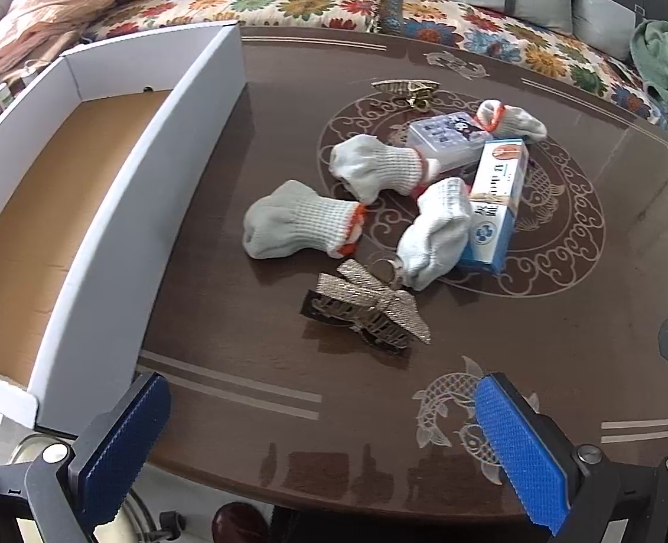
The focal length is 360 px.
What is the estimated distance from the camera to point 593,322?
296 mm

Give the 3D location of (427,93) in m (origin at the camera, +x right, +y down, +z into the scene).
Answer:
(0.126, -0.236, 0.434)

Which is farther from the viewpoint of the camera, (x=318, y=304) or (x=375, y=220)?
(x=375, y=220)

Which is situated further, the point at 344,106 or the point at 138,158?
the point at 344,106

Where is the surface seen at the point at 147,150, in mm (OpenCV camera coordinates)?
(-146, -96, 249)

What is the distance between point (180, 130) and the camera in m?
0.299

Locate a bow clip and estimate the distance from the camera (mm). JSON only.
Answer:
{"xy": [368, 308], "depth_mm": 253}

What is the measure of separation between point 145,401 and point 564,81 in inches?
44.49

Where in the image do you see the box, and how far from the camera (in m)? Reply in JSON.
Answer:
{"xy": [188, 169], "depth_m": 0.336}

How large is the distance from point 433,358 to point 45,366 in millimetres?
276

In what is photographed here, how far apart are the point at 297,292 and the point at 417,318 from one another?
0.104m

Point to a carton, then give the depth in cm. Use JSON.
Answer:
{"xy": [495, 210], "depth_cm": 29.6}

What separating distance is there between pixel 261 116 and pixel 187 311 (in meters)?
0.272

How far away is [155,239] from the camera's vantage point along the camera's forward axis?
28.4 centimetres

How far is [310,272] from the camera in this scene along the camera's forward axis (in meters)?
0.315

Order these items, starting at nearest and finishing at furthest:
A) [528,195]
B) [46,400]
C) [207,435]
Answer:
[46,400] → [207,435] → [528,195]

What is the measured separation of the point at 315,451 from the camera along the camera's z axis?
0.239 metres

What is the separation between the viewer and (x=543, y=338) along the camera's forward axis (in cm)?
28.8

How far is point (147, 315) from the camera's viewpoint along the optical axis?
0.923ft

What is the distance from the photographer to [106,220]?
0.692 feet

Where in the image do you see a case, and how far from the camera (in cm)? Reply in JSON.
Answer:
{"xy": [448, 133], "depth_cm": 37.3}
